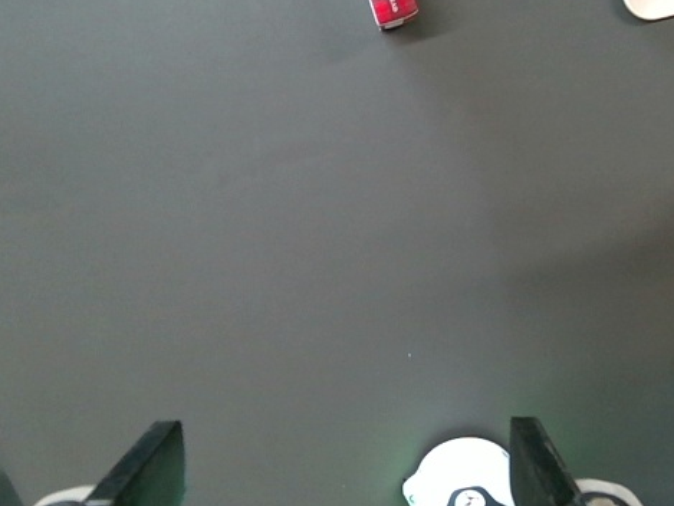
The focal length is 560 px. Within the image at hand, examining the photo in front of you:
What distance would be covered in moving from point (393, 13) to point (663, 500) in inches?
30.65

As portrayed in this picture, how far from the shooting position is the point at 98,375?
80.6 centimetres

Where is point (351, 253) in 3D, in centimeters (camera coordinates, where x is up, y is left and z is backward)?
(0.0, -1.9, -71.1)

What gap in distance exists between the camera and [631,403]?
2.432ft

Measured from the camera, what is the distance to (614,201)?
656mm

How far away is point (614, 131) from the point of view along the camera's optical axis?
0.63 metres

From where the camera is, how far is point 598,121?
628 mm

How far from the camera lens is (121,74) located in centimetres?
66.8

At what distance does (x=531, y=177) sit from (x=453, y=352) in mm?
254

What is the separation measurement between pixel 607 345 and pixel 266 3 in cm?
60.3

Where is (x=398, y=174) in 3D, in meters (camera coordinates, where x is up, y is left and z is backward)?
(0.095, -0.076, -0.672)

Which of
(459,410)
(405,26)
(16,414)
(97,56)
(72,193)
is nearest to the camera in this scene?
(405,26)

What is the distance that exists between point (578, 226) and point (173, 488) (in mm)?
632

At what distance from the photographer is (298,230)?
2.324 feet

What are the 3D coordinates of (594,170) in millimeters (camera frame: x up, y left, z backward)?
(100, -310, -646)

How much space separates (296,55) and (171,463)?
0.57m

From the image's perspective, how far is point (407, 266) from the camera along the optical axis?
70.9 cm

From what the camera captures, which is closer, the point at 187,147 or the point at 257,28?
the point at 257,28

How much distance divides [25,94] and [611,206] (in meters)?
0.72

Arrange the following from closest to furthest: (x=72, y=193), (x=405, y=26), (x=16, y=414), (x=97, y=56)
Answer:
(x=405, y=26), (x=97, y=56), (x=72, y=193), (x=16, y=414)

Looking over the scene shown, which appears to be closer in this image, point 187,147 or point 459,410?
point 187,147

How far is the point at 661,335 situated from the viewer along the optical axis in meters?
0.70
